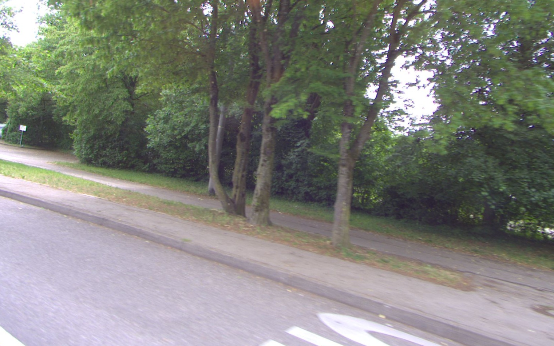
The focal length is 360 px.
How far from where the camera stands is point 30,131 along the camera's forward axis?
3826 cm

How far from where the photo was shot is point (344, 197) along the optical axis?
742cm

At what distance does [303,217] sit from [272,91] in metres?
6.93

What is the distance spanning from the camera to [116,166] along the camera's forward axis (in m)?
21.8

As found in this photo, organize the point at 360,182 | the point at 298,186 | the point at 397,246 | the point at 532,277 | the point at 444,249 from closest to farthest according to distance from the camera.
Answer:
the point at 532,277 → the point at 397,246 → the point at 444,249 → the point at 360,182 → the point at 298,186

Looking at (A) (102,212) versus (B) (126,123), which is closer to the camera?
(A) (102,212)

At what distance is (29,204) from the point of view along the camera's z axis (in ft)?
25.6

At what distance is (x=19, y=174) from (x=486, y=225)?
16.7 m

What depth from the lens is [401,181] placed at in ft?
48.7

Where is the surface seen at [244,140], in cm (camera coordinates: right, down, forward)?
(-90, -87, 1003)

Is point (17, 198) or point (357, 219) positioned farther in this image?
point (357, 219)

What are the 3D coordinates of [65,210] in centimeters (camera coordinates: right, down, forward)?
(-428, 73, 727)

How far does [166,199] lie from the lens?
12.3m

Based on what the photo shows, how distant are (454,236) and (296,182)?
7.16 meters

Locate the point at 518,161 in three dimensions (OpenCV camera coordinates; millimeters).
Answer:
(7550, -345, 11222)

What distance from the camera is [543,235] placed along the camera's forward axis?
45.3 feet

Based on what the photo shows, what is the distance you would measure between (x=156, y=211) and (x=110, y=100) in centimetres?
1283

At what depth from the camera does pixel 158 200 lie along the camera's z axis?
11.1m

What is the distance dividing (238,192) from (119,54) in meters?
4.79

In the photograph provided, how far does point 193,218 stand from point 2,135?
41853 millimetres

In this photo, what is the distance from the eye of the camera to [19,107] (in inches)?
1515

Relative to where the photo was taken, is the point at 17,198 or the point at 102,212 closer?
the point at 102,212

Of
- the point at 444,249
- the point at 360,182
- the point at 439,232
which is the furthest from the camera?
the point at 360,182
